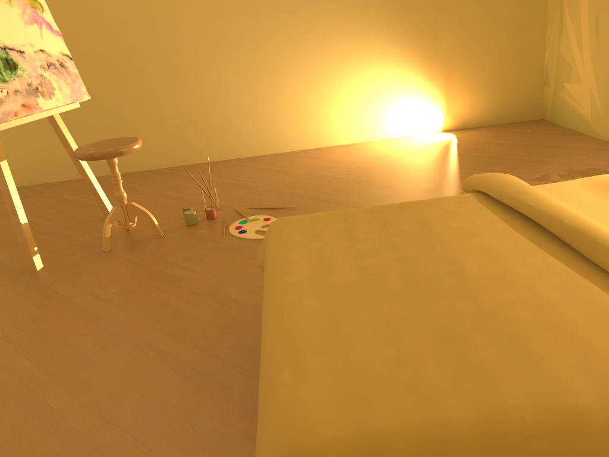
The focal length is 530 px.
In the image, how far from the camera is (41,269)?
9.01ft

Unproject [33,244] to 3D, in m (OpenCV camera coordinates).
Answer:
(-1.41, 0.08, 2.74)

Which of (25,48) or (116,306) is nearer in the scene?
(116,306)

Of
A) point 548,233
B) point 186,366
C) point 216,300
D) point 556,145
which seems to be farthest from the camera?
point 556,145

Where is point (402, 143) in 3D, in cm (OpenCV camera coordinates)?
(82, -71, 438)

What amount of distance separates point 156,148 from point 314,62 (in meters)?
1.52

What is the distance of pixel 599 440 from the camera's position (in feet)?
2.64

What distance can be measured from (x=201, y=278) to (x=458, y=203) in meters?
1.23

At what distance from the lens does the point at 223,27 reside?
418cm

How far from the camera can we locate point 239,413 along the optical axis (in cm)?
154

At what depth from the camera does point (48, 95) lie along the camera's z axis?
9.80 ft

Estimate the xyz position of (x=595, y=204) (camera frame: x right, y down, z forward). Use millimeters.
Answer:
(874, -71, 1586)

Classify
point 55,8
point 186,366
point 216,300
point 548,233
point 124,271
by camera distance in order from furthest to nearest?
point 55,8 → point 124,271 → point 216,300 → point 186,366 → point 548,233

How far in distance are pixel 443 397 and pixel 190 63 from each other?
3924mm

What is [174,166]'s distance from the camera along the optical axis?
15.0ft

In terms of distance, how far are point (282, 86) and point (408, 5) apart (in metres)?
1.18

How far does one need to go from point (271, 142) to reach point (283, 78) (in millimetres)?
540

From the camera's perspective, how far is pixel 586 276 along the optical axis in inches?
47.1

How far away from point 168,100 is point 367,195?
2.07 m

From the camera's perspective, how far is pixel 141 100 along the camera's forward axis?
435 cm

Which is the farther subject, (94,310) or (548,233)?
(94,310)

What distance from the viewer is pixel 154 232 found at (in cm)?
306
